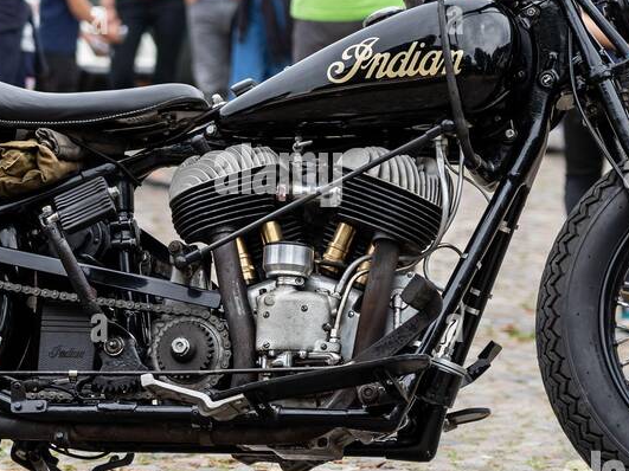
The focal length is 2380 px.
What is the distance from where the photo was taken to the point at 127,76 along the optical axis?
547 inches

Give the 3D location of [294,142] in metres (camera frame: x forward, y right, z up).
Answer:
(5.07, -0.04, 0.20)

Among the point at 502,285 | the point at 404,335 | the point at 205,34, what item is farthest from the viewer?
the point at 205,34

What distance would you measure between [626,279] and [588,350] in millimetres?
207

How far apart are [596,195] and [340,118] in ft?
1.91

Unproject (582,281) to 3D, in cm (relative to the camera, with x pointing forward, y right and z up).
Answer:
(506, 57, -10)

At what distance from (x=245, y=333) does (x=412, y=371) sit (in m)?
0.37

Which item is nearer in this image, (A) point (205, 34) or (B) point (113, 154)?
(B) point (113, 154)

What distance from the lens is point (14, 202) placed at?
5123 mm

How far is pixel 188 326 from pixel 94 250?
284 millimetres

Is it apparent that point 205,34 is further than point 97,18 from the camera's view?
Yes

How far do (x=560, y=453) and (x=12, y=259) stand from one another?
1938 mm

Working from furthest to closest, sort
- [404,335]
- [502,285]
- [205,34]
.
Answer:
[205,34] → [502,285] → [404,335]

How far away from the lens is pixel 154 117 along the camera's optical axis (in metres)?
5.06

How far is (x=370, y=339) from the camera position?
5003 mm

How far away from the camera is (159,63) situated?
14033 mm

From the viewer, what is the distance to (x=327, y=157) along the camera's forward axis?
506 cm

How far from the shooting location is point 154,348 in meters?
5.07

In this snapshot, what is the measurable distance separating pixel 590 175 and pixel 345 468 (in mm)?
2777

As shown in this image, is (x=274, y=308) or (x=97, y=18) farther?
(x=97, y=18)

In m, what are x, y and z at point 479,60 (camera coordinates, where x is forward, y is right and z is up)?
(4.96, 0.34, 0.36)

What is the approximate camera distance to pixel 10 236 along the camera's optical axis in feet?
16.9

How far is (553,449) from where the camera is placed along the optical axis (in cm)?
652
